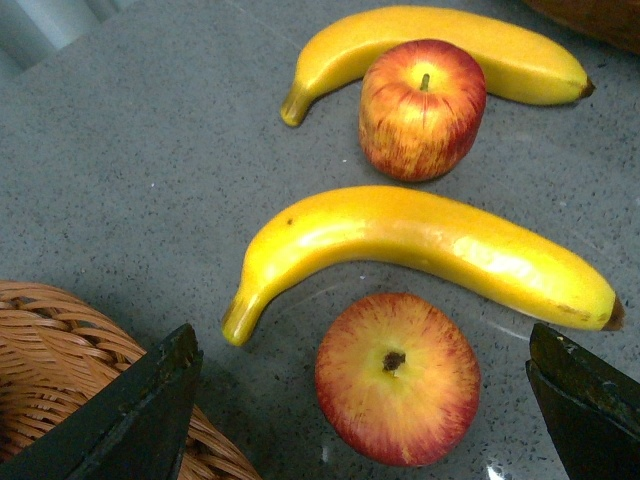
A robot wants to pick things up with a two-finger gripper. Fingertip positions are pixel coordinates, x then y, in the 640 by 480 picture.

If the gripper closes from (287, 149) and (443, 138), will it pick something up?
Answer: No

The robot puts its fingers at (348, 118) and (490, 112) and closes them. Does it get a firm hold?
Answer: Yes

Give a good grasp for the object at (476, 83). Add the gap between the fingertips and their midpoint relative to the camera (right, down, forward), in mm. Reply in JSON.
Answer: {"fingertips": [[344, 114], [499, 123]], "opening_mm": 87, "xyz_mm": [56, -72, 226]}

